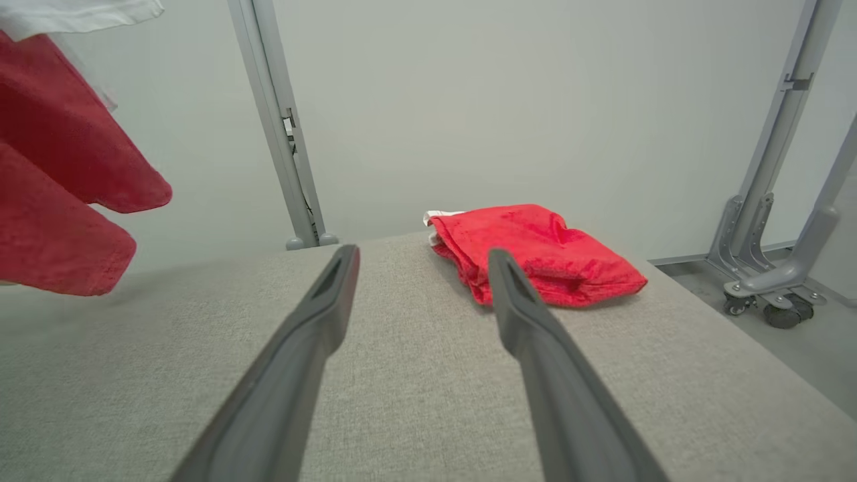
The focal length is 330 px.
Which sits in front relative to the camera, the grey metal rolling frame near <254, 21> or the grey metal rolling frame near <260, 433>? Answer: The grey metal rolling frame near <260, 433>.
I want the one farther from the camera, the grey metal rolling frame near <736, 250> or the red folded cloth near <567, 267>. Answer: The grey metal rolling frame.
